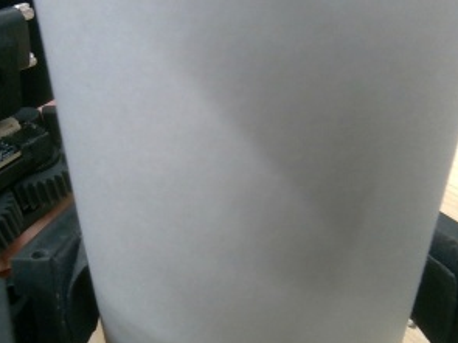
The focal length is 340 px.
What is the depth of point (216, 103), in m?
0.039
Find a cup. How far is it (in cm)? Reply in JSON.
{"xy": [256, 155], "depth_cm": 4.1}
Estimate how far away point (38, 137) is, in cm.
12.2
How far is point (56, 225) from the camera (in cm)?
7.5
